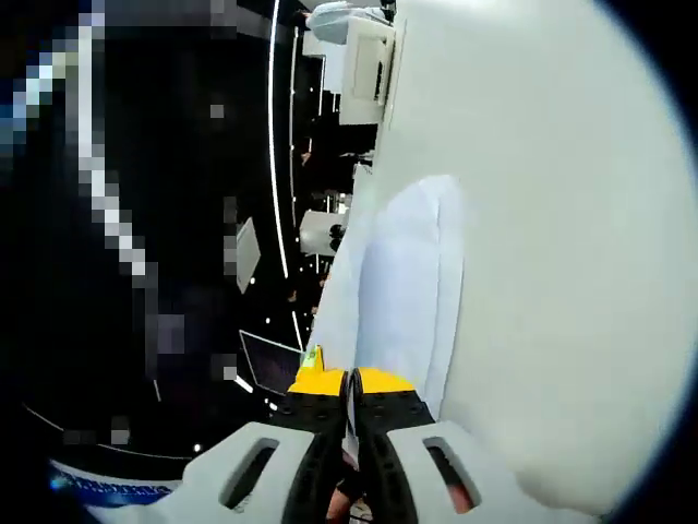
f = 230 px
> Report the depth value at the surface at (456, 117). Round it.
9 centimeters.
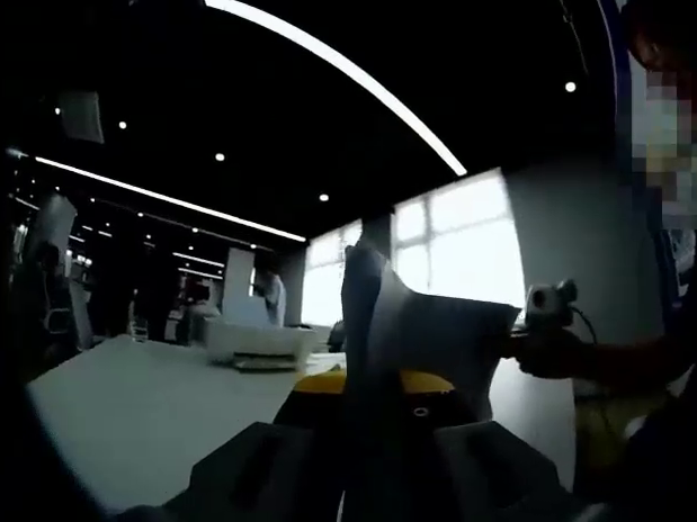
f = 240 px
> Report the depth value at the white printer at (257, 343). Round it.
77 centimeters.
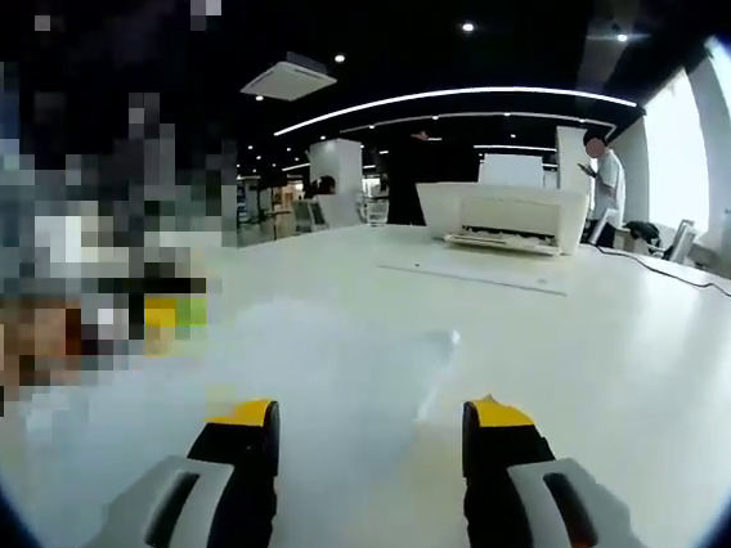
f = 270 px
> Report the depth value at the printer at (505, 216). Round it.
58 centimeters.
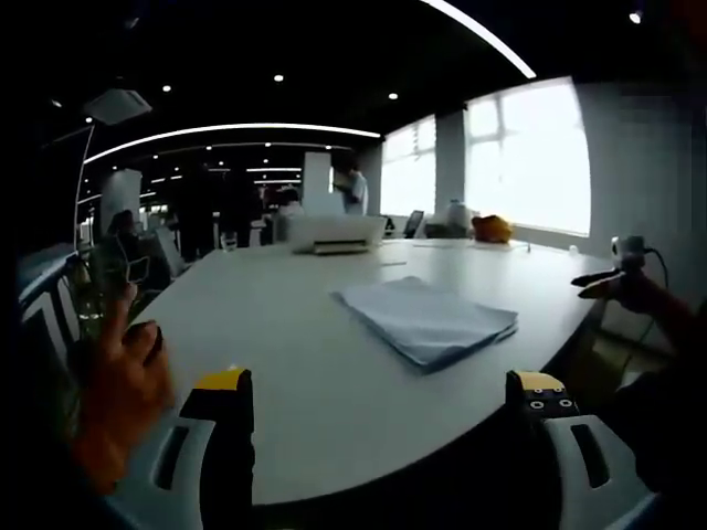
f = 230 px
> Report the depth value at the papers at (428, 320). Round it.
35 centimeters.
